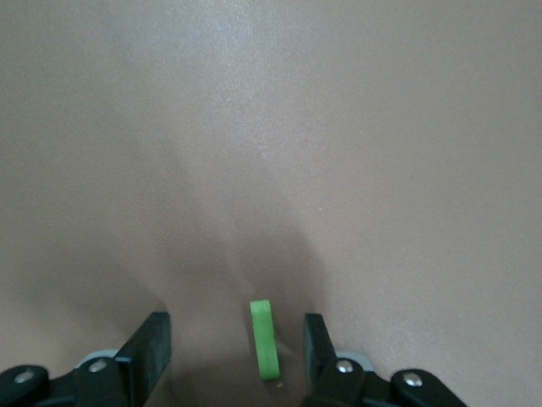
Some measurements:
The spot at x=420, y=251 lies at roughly 16 cm from the camera.
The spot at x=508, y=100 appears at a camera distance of 16 cm.
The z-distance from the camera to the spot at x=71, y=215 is 15 cm.
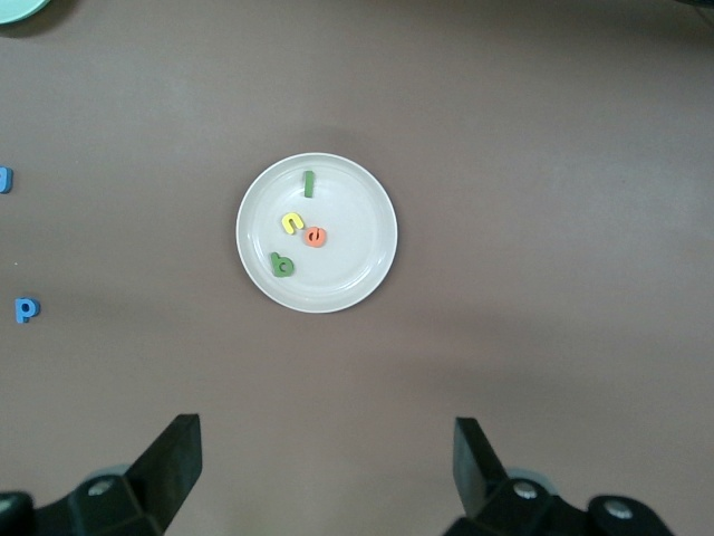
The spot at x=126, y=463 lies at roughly 61 cm from the camera.
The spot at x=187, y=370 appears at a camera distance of 58 cm.
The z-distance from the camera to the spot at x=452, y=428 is 60 cm.
